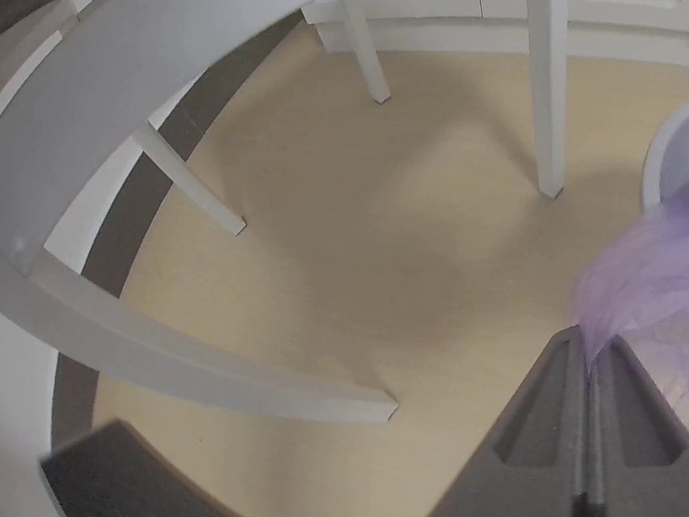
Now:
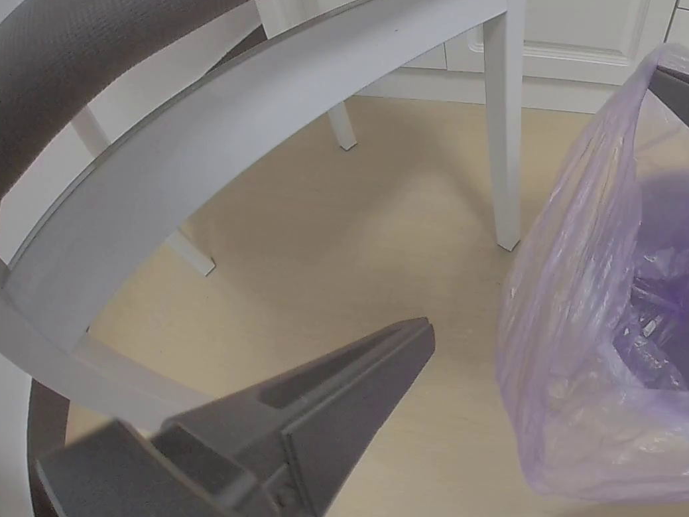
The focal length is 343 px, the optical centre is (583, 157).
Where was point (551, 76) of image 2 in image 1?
[593, 20]
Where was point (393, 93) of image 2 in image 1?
[426, 45]
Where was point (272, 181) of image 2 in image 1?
[306, 138]
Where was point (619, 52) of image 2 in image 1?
out of view
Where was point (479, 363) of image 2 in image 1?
[520, 317]
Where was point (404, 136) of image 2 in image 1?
[440, 87]
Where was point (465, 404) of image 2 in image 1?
[505, 361]
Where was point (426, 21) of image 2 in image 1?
out of view
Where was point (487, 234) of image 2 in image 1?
[529, 182]
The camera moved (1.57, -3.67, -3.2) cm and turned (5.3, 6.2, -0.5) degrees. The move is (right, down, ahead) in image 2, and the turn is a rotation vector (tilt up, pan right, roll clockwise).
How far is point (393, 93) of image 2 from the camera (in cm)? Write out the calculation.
Match in image 1: (426, 45)
Lens distortion: too large to triangulate
Estimated depth ≈ 67.0 cm
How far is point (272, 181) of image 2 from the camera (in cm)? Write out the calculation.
Match in image 1: (306, 138)
Lens distortion: too large to triangulate
Estimated depth ≈ 47.9 cm
